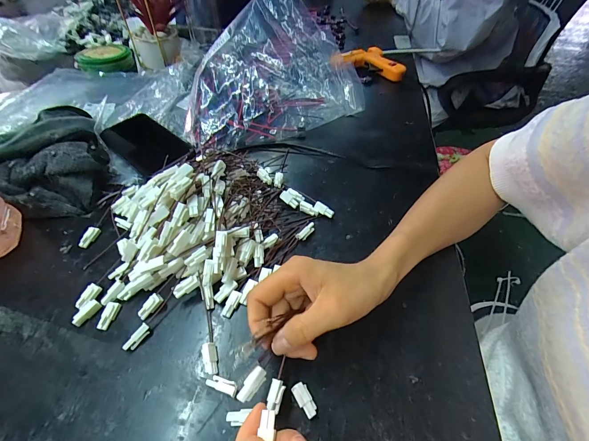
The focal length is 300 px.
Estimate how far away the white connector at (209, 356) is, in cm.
25.8
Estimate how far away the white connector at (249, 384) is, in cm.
21.8
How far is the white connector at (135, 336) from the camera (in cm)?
27.0
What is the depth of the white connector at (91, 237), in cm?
33.9
